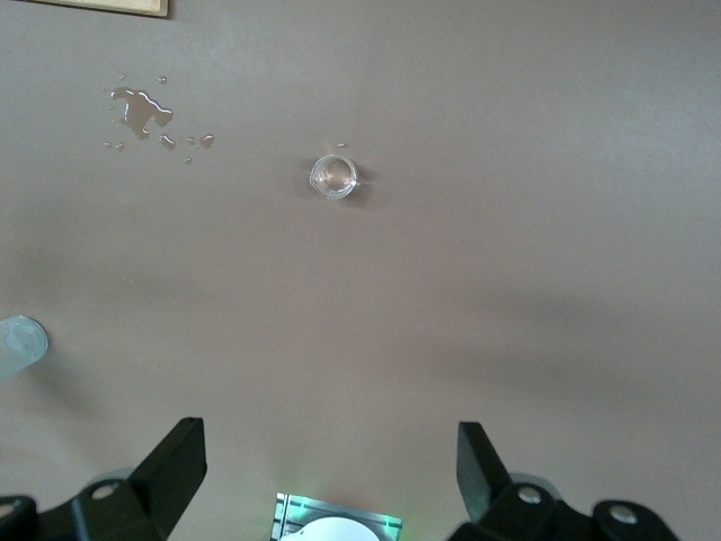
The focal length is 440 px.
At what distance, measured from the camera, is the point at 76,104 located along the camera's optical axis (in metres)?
0.54

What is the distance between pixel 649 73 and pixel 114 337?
0.76m

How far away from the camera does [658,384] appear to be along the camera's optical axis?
1.889 feet

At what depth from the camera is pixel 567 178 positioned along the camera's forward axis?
51.7 cm

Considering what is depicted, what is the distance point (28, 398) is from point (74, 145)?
395mm

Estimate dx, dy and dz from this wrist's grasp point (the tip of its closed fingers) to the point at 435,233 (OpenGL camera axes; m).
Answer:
(0.101, 0.108, -0.382)

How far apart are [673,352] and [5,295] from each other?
918 mm

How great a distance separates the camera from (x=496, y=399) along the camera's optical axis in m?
0.60

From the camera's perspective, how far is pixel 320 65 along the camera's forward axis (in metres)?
0.51

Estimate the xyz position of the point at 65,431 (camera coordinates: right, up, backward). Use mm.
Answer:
(-460, -245, -667)

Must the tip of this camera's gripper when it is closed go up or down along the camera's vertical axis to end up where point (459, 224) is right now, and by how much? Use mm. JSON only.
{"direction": "up", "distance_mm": 119}

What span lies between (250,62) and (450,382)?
0.48 m

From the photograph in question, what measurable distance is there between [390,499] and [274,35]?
0.65 metres

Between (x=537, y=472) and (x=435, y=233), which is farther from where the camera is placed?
(x=537, y=472)

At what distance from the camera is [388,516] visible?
66.4 cm

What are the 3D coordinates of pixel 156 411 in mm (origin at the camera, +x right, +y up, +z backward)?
(-309, -208, -646)

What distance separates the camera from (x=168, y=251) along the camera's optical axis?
22.81 inches

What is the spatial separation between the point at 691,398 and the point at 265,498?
2.054 feet

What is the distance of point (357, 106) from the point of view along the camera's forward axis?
0.51 metres

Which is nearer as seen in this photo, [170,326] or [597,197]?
[597,197]

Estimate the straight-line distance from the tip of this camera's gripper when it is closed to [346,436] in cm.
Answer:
50.2

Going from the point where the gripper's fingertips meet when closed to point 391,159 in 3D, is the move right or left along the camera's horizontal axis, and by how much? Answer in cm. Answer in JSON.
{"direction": "right", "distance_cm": 4.5}

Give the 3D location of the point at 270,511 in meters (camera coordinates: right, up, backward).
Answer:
(-0.145, -0.374, -0.678)

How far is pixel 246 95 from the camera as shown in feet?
1.70

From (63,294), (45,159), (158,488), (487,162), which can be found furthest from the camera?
(63,294)

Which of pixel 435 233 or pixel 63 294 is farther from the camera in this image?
pixel 63 294

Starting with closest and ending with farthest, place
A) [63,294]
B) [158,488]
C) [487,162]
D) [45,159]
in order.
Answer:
[158,488] → [487,162] → [45,159] → [63,294]
